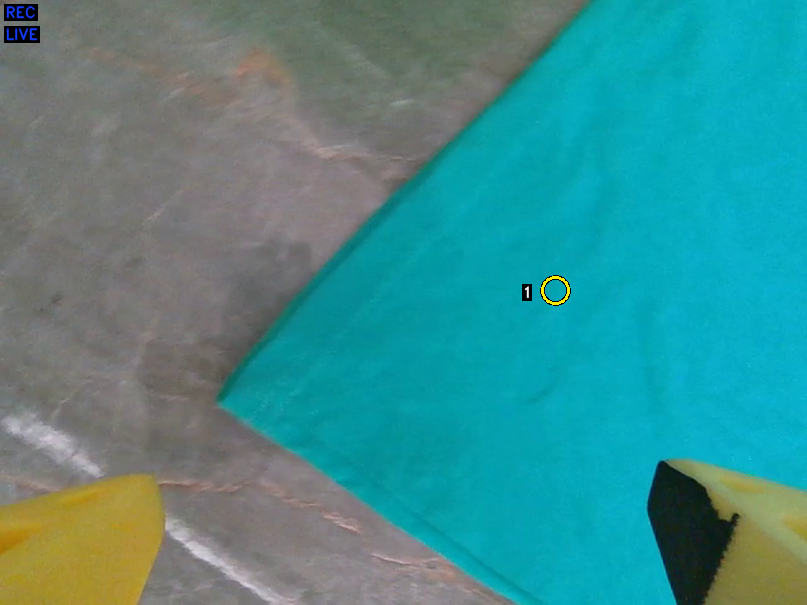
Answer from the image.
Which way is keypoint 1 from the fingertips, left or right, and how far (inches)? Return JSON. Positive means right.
{"right_in": 2.2}
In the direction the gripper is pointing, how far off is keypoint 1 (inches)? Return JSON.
{"answer_in": 3.8}
